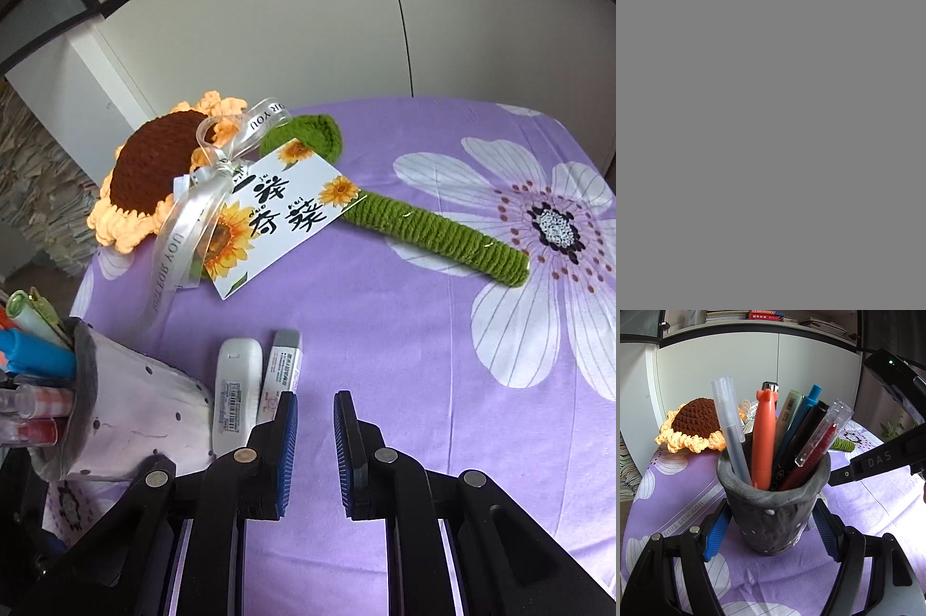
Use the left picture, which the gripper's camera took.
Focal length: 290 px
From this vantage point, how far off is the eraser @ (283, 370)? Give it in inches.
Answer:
~6.0 inches
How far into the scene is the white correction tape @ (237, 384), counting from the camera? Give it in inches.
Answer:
~5.8 inches
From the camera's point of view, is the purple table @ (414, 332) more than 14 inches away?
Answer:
nope
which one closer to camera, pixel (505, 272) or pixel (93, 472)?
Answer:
pixel (93, 472)
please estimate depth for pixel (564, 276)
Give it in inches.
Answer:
~5.4 inches
